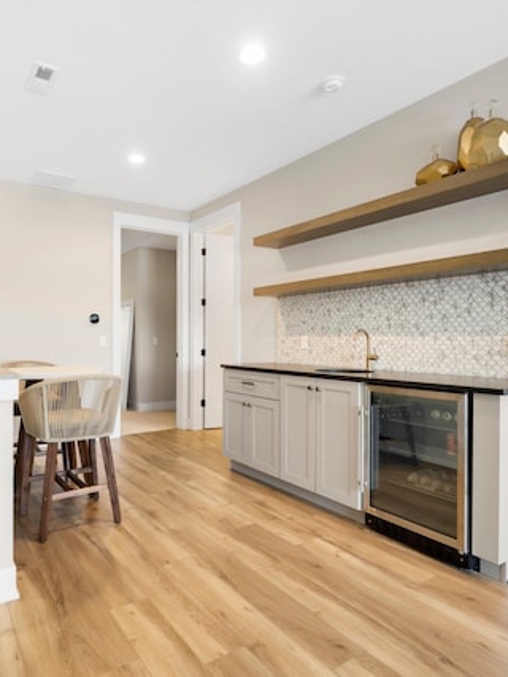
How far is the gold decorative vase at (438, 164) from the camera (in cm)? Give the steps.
Endpoints: (440, 153), (416, 185)
Real size ≈ 23.4 cm
Size in the image = sqrt((440 - 416)^2 + (185 - 153)^2) = 40 px
Focal length ≈ 430 px
Depth = focal length * real size / size in the image = 430 * 23.4 / 40 = 251.6 cm
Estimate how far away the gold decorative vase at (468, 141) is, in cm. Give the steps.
Endpoints: (477, 107), (459, 167)
Real size ≈ 34.6 cm
Size in the image = sqrt((477 - 459)^2 + (167 - 107)^2) = 63 px
Depth = focal length * real size / size in the image = 430 * 34.6 / 63 = 236.2 cm
